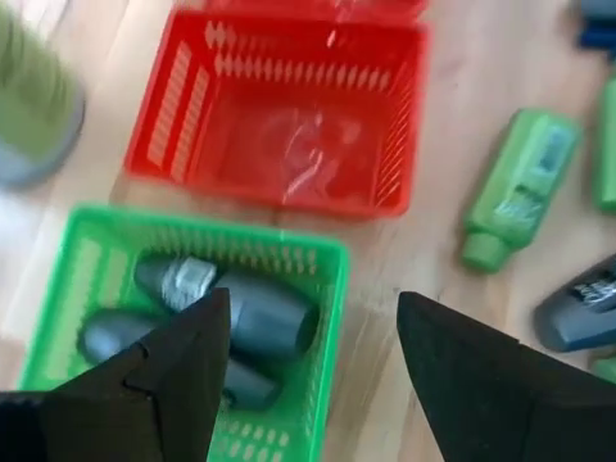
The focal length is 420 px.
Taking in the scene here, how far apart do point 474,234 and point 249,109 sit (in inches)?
6.48

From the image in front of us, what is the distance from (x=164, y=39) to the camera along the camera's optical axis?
238mm

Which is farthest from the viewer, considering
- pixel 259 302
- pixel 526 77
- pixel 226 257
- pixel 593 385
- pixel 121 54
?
pixel 121 54

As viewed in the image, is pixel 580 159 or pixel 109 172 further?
pixel 109 172

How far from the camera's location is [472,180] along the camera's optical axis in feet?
0.868

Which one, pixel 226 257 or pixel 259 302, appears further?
pixel 226 257

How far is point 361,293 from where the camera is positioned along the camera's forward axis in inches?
9.91

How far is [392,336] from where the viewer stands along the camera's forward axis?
0.245 meters

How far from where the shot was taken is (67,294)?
8.32 inches

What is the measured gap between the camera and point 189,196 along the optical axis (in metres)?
0.275

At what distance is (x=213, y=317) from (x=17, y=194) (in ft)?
0.915

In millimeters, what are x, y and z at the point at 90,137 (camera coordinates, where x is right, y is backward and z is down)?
(-159, -291, -68)

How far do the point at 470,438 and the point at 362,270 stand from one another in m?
0.180

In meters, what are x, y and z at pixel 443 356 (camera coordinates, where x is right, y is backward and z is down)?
(0.027, -0.084, 0.025)

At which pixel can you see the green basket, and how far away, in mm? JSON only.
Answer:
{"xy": [304, 262], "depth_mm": 221}

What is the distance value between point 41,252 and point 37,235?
0.013m

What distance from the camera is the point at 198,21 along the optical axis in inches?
9.74

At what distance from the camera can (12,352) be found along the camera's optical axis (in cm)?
25.6
